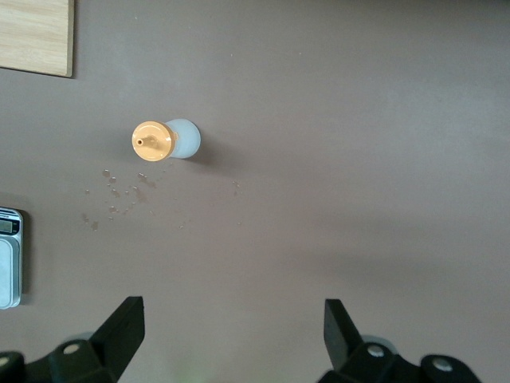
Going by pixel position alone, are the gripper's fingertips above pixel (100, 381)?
yes

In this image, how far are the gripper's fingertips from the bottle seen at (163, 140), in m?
0.297 m

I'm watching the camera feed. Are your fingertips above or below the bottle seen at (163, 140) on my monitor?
below

